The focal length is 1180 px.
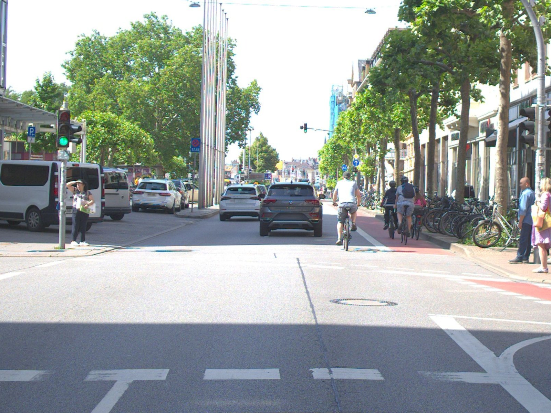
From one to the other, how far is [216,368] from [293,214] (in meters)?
22.3

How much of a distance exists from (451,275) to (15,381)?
39.4 ft

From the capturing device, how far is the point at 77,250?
25.1m

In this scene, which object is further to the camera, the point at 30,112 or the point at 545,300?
the point at 30,112

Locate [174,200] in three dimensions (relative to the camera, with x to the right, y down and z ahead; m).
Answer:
(-4.39, -0.26, 51.39)

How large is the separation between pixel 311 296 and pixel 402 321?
8.51 ft

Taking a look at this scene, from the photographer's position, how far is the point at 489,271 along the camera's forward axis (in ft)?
70.5

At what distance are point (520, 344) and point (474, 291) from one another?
552 cm

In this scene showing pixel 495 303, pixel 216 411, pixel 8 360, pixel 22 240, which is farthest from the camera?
pixel 22 240

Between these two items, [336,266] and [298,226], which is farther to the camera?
[298,226]

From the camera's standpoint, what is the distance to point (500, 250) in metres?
26.5

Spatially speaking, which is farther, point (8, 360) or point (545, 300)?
point (545, 300)

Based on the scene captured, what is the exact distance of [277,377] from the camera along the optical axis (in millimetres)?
9339

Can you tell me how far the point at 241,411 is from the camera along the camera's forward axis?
7959 mm

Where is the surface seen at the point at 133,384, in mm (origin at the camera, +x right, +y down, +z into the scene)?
(-1075, 1343, 8951)

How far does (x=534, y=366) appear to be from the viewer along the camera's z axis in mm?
10195

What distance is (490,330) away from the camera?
12670mm

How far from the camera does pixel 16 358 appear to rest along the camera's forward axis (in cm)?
1024

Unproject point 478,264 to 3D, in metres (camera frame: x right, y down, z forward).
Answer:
(4.04, 1.15, 23.43)

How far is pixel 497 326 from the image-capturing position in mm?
13024

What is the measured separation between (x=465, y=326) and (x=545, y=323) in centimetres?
114

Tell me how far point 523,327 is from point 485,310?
65.2 inches

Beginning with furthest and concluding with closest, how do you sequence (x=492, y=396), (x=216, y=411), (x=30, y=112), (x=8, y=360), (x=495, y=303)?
(x=30, y=112) > (x=495, y=303) > (x=8, y=360) > (x=492, y=396) > (x=216, y=411)
